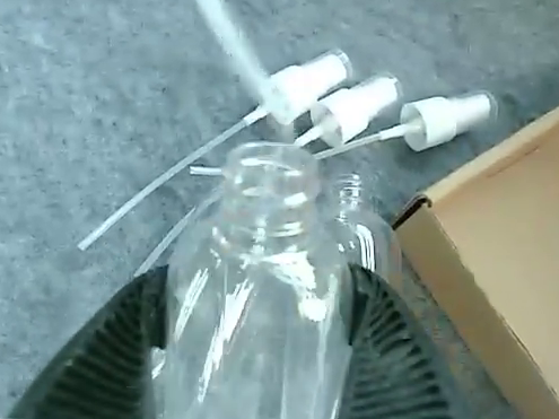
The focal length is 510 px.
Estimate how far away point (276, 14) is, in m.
0.27
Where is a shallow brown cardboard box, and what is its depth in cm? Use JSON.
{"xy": [512, 239], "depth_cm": 23.0}
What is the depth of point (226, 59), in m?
0.25
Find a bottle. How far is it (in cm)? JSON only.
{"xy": [366, 238], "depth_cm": 21.2}
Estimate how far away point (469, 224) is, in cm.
22.9
